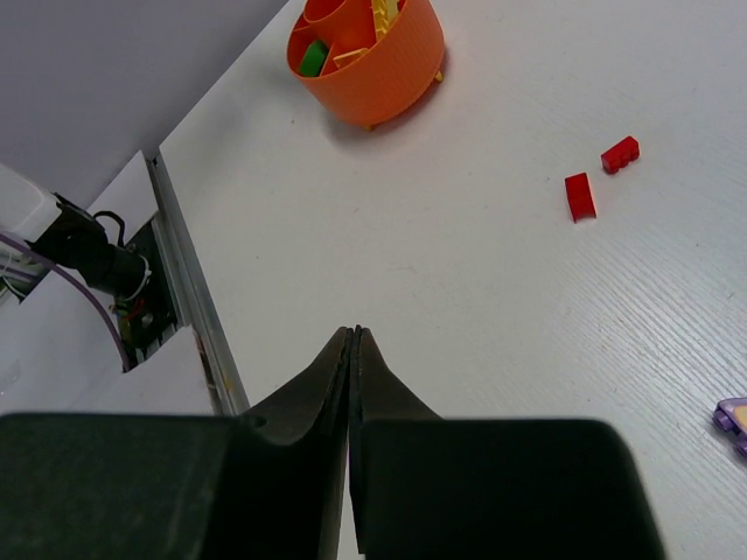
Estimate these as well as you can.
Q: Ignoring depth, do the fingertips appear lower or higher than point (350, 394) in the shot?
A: higher
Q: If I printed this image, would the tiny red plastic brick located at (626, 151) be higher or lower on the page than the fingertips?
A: higher
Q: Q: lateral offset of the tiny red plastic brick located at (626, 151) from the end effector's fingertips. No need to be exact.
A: 189 millimeters to the right
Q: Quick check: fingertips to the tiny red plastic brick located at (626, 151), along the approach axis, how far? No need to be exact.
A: about 205 millimeters
